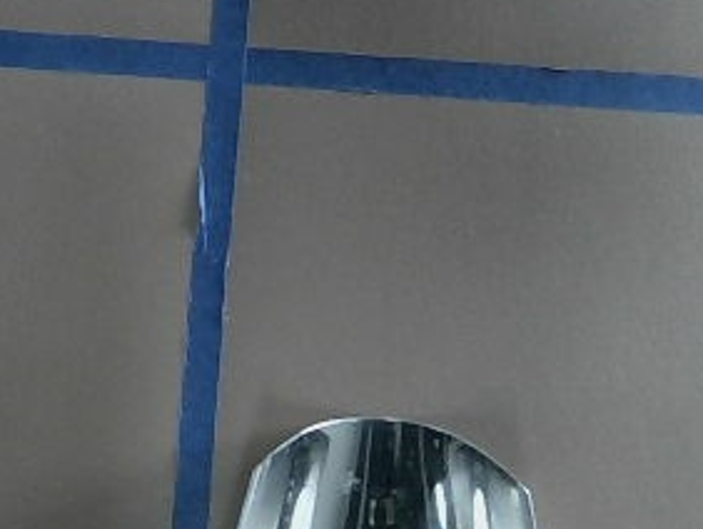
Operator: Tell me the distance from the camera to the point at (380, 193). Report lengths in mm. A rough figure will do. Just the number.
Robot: 316
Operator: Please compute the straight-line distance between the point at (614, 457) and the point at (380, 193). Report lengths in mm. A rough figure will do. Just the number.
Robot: 96
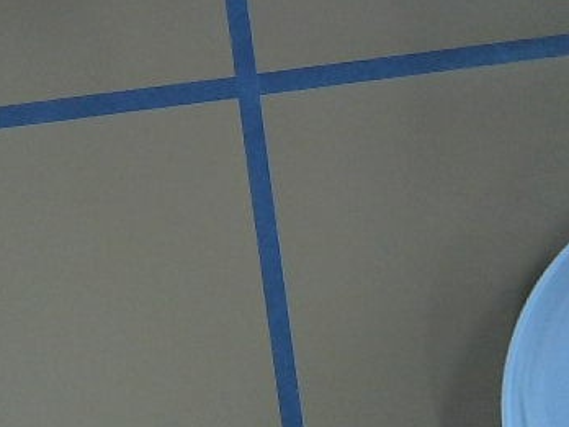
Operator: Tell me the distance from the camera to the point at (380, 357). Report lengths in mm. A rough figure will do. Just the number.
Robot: 358
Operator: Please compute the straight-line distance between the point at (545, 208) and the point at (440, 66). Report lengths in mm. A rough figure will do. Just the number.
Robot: 83
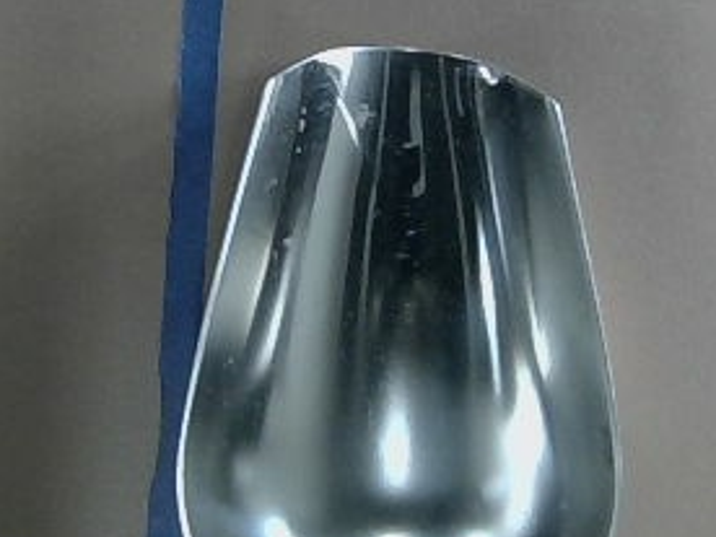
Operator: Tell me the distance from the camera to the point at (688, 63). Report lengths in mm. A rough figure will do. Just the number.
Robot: 309
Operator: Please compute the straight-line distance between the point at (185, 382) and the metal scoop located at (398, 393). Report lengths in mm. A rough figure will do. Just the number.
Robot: 57
